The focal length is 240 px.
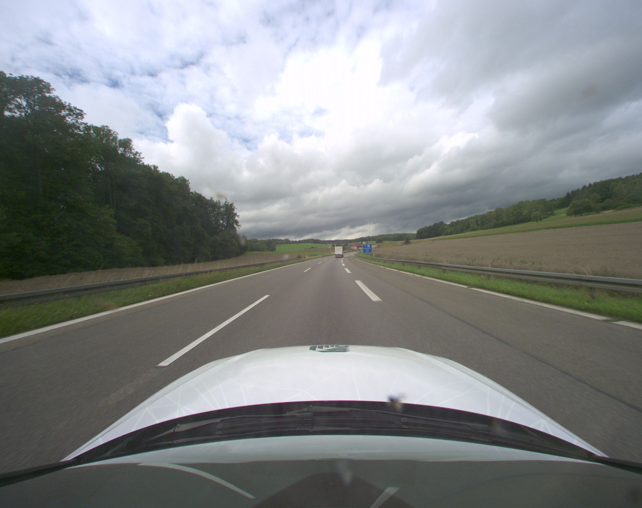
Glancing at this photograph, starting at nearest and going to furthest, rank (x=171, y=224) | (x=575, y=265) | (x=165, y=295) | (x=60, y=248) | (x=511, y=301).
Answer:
(x=511, y=301), (x=165, y=295), (x=575, y=265), (x=60, y=248), (x=171, y=224)

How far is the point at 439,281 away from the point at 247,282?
10.4 metres

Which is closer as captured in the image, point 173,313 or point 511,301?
point 173,313

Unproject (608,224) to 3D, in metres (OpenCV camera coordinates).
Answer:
(75.73, -7.60, 62.01)

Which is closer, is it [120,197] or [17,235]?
[17,235]

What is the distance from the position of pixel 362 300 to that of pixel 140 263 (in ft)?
222

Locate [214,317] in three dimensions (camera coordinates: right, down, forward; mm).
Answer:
(-2616, 1551, 6051)

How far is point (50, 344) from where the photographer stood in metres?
4.44

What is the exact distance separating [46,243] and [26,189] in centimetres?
1003

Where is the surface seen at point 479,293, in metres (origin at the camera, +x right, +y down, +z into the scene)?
(5.72, 1.39, 8.62)

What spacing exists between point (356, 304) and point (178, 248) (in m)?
87.6

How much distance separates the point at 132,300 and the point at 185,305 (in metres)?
2.16

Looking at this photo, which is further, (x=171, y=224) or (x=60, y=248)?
(x=171, y=224)

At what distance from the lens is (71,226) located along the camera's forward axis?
144ft

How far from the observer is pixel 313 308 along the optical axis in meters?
6.74

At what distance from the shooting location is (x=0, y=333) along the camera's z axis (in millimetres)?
4981

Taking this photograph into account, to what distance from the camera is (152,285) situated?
9535 mm

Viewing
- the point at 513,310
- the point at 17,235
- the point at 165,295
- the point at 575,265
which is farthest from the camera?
the point at 17,235

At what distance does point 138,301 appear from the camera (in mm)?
8428

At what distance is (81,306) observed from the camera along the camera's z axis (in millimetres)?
6763

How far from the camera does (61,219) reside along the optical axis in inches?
1640

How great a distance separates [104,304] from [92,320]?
4.26 feet

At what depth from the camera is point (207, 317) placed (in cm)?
605
